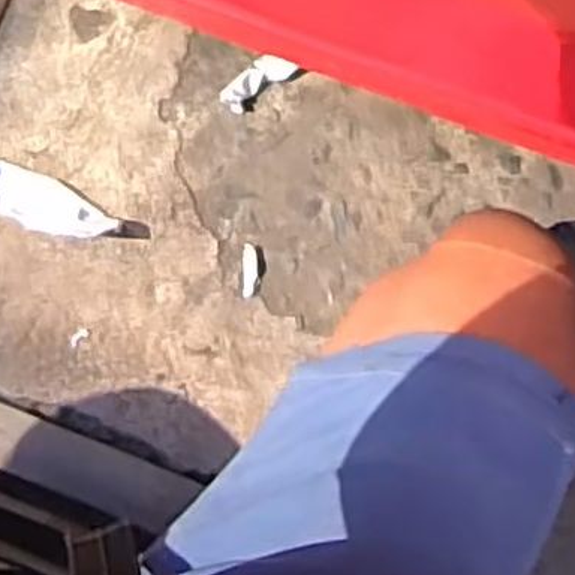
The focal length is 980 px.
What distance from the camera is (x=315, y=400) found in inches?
23.59

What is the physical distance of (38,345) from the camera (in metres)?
0.79

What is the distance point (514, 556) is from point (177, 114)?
44.2 cm

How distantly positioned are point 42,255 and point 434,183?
327 millimetres

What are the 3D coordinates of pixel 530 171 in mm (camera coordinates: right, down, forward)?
(200, -96, 818)

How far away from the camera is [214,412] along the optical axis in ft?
2.58

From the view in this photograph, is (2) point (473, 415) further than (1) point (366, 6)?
Yes

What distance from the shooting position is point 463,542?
0.55 m

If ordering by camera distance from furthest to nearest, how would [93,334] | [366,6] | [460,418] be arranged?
[93,334]
[460,418]
[366,6]

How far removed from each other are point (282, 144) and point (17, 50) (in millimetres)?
245

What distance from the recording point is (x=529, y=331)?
0.60 metres

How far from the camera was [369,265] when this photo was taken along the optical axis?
80.1 cm

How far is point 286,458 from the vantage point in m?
0.58

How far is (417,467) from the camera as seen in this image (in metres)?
0.55

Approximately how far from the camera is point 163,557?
565mm

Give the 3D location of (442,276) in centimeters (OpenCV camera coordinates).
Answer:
(9.7, -0.8, 62.3)

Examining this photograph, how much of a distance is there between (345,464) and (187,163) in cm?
34.2

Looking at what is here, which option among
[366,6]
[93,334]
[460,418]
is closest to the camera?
[366,6]

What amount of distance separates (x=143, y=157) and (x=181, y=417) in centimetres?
21.3

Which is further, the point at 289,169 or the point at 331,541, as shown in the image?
the point at 289,169

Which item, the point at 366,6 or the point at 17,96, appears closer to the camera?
the point at 366,6

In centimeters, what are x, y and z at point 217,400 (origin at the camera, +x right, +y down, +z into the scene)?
(-5.5, 8.9, 78.7)

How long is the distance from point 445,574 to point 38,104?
0.51 metres
